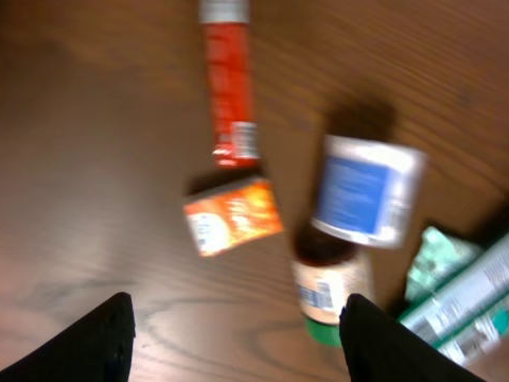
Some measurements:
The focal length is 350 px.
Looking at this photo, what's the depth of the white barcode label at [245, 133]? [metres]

0.31

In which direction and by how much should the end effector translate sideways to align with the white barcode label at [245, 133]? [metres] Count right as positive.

+0.01

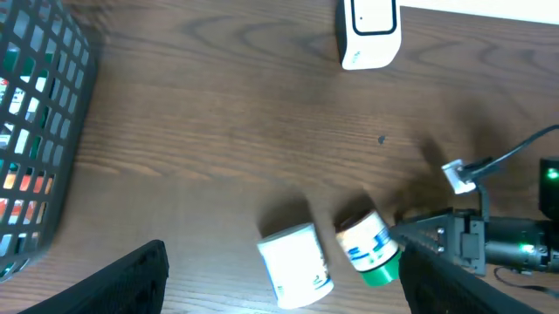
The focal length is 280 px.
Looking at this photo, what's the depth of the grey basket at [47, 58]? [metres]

0.34

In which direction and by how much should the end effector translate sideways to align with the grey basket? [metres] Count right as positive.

-0.28

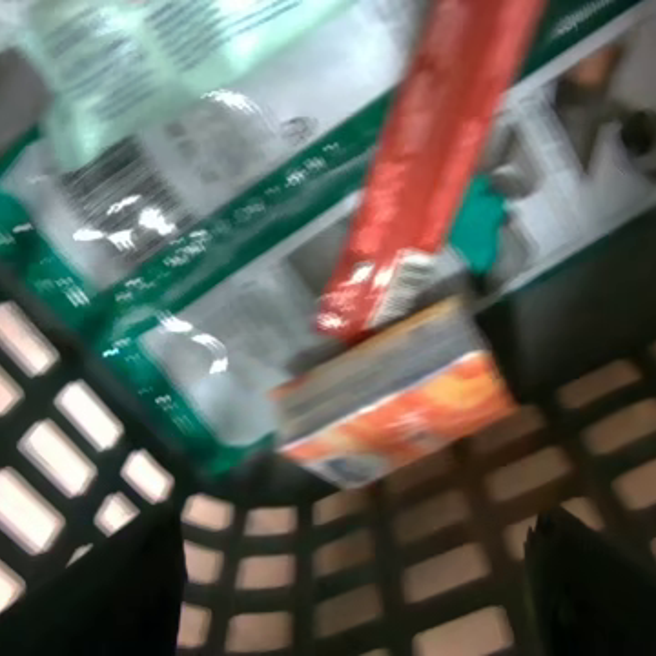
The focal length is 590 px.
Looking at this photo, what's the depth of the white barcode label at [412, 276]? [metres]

0.20

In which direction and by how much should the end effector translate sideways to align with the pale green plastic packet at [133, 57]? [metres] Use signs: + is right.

-0.06

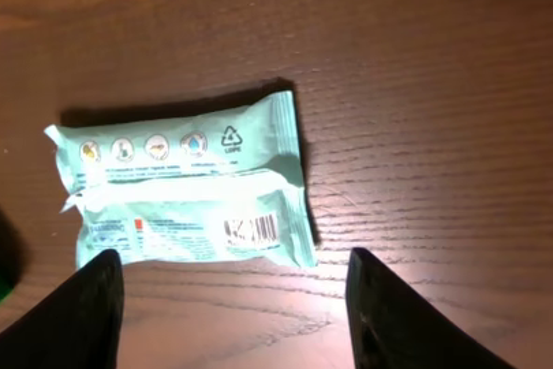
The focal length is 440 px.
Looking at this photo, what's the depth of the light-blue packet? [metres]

0.21

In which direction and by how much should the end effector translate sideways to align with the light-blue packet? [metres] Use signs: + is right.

-0.02

